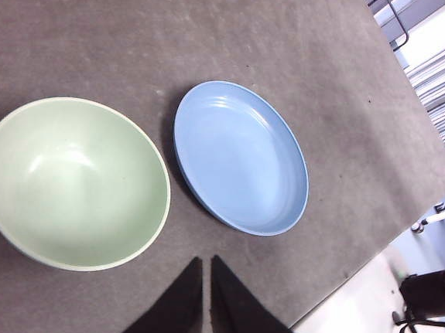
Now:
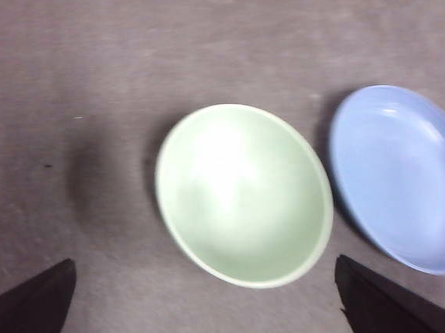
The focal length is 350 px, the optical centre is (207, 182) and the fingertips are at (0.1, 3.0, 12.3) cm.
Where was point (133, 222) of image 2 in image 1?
out of view
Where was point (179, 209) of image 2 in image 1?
[14, 209]
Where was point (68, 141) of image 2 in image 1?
out of view
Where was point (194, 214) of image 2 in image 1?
[34, 212]
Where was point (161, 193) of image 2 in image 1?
out of view
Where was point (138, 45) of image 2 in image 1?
out of view
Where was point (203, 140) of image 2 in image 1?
[38, 135]
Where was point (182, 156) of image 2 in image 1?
[13, 153]
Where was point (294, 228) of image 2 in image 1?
[141, 212]
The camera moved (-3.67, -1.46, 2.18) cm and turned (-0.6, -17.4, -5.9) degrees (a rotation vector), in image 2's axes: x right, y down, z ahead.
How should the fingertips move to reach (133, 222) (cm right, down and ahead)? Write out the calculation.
Same point in image 1: out of view, so can't triangulate
Estimated depth ≈ 27.5 cm
Right of the camera = (x - centre x) × depth / focal length = (133 - 207) × 27.5 / 350 = -5.8 cm
Down from the camera = (y - centre y) × depth / focal length = (222 - 182) × 27.5 / 350 = 3.1 cm
From the fingertips = (right, down, depth) - fingertips = (-5.8, 3.1, 27.5) - (0.1, 3.0, 12.3) = (-5.9, 0.1, 15.2) cm
Between the fingers? no
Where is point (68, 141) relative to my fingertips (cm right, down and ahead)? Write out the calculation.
Same point in image 1: out of view, so can't triangulate
Estimated depth ≈ 27.7 cm
Right of the camera = (x - centre x) × depth / focal length = (68 - 207) × 27.7 / 350 = -11.0 cm
Down from the camera = (y - centre y) × depth / focal length = (141 - 182) × 27.7 / 350 = -3.2 cm
From the fingertips = (right, down, depth) - fingertips = (-11.0, -3.2, 27.7) - (0.1, 3.0, 12.3) = (-11.1, -6.2, 15.4) cm
Between the fingers? no
